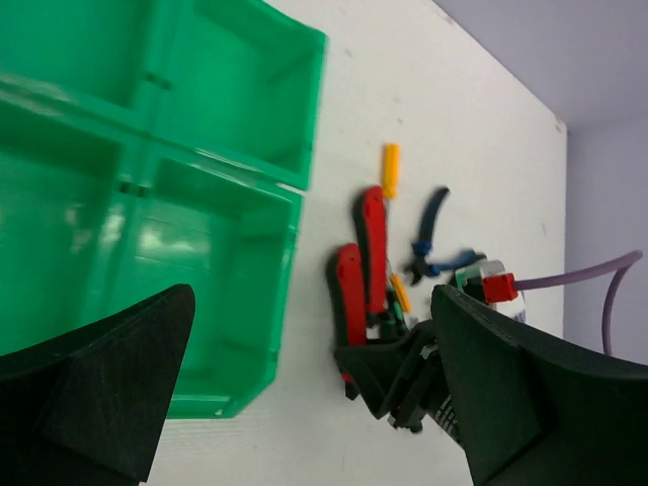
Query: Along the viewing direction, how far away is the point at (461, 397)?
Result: 0.118m
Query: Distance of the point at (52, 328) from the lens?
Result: 0.260m
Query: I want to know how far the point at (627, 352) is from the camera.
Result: 0.738m
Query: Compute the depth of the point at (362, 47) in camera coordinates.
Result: 0.466m
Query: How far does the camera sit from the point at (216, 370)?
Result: 0.324m
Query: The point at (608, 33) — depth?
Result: 0.593m
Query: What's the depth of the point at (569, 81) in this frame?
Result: 0.712m
